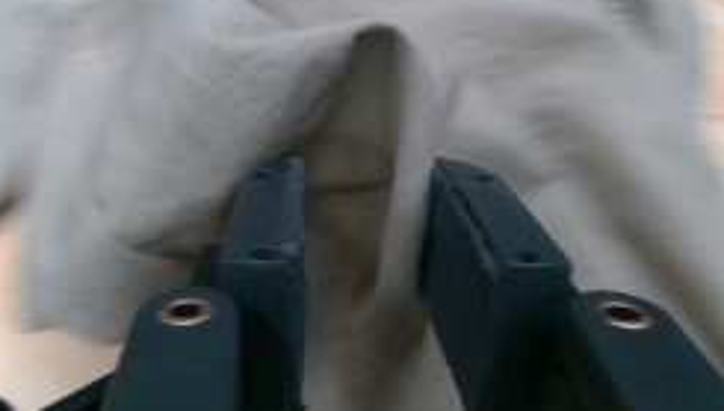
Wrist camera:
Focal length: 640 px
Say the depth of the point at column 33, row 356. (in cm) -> Around 15.6 cm.
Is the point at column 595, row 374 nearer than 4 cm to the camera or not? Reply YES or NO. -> NO.
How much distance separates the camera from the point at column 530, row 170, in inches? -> Somewhere near 6.8 in.
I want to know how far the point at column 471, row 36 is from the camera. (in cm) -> Roughly 17.8 cm.
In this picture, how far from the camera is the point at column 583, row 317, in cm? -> Somewhere near 7.4 cm.
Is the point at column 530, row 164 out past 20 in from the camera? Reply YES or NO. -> NO.
